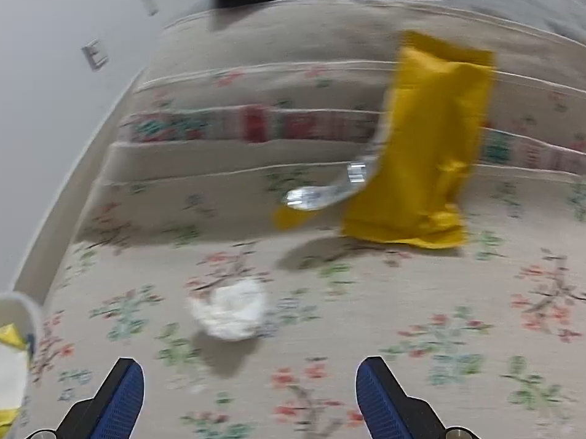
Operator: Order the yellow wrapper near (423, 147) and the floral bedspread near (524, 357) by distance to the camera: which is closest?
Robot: The floral bedspread sits closer.
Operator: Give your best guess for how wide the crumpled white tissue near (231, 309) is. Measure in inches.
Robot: I'd estimate 1.6 in.
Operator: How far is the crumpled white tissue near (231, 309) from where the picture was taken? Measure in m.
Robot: I'd say 0.206 m.
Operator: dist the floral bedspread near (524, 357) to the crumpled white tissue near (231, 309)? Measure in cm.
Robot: About 16.0 cm apart.
